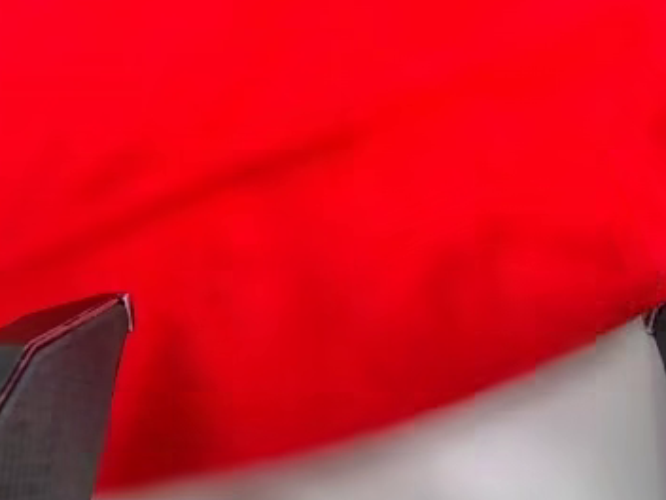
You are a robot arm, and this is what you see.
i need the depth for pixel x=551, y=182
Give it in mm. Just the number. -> 101
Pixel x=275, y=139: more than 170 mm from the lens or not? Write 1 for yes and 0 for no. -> 0
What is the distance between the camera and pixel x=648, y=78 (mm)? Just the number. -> 99
